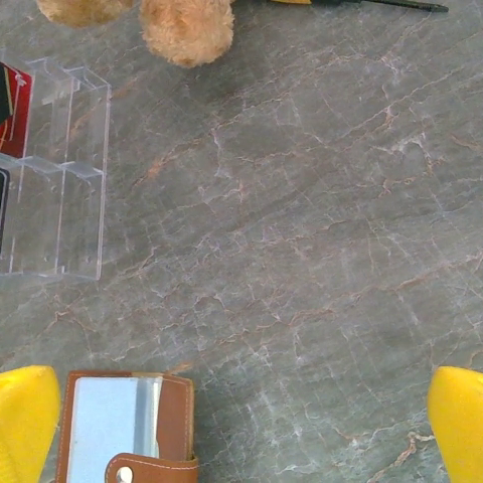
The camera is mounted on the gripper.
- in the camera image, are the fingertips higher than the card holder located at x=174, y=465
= yes
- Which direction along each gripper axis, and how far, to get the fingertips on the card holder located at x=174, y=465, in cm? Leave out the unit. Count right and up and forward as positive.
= -3.6, -12.6, 6.5
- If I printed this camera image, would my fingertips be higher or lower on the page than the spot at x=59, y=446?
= higher
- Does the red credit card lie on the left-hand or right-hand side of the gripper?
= left
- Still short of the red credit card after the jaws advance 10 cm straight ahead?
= yes
